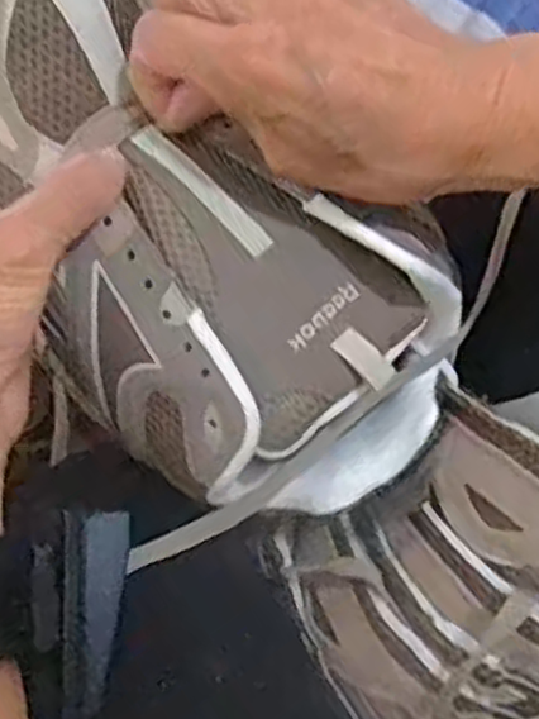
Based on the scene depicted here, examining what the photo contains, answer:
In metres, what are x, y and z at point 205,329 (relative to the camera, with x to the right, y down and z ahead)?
(-0.021, -0.010, 0.297)

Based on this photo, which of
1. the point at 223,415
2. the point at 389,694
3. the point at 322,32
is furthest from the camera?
the point at 389,694

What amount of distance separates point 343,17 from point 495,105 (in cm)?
5.3

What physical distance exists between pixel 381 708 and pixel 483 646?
0.055 meters

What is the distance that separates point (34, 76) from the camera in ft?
0.980

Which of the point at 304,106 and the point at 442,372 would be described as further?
the point at 442,372

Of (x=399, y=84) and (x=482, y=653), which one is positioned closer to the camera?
(x=399, y=84)

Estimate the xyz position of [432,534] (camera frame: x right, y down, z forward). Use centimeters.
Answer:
(6.0, 6.4, 33.3)

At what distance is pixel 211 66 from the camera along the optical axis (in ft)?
0.882

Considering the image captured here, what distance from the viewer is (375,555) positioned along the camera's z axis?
1.140ft

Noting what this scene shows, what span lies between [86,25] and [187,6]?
40mm

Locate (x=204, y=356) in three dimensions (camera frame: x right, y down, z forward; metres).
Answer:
(-0.022, -0.001, 0.297)

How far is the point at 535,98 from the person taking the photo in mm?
267

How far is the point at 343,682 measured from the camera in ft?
1.139

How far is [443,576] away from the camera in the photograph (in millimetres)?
324

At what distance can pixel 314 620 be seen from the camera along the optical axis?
357 millimetres

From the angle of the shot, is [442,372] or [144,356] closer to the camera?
[144,356]

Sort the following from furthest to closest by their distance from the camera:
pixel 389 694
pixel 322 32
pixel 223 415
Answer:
pixel 389 694 → pixel 223 415 → pixel 322 32

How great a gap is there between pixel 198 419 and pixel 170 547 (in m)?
0.060

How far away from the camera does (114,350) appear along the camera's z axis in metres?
0.309

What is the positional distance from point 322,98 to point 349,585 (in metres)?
0.183

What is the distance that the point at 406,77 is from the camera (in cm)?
27.2

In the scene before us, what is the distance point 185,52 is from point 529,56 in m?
0.105
